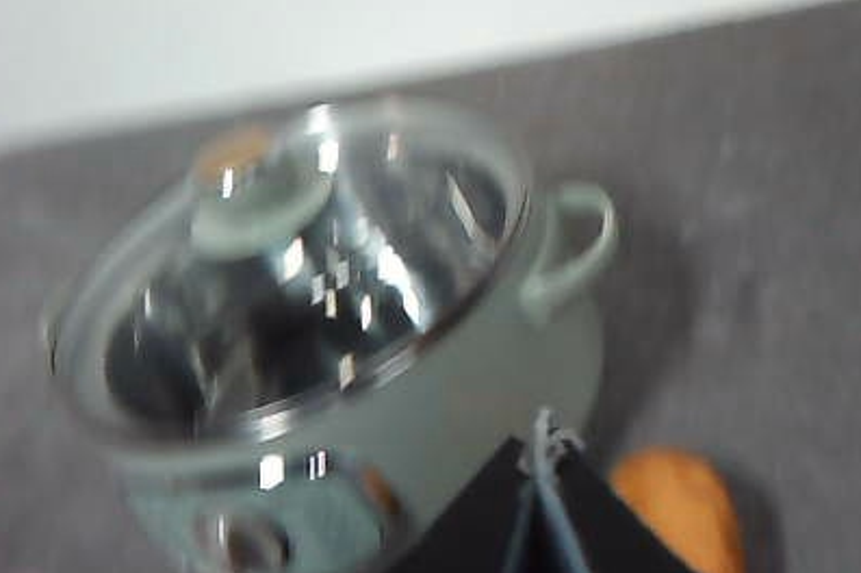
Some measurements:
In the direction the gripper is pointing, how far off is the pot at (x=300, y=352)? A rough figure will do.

38 cm

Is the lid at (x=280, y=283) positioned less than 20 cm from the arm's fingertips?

No

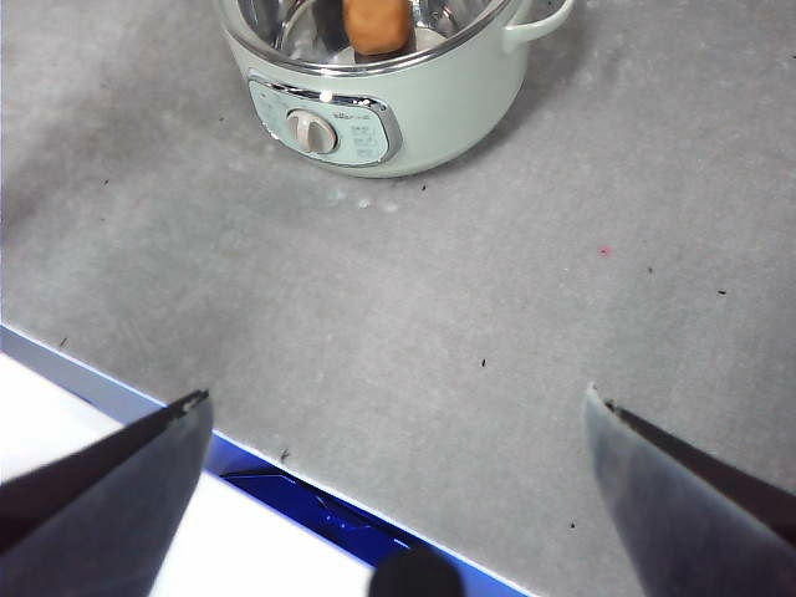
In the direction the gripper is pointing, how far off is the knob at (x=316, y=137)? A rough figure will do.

31 cm

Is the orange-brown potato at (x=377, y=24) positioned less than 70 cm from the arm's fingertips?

Yes

